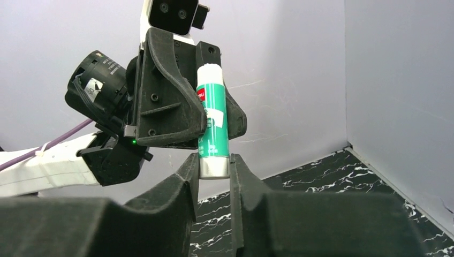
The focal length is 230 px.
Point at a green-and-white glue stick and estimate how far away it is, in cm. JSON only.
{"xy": [213, 141], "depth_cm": 13.8}
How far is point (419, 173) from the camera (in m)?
0.56
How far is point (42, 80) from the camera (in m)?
0.56
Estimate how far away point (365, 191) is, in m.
0.64
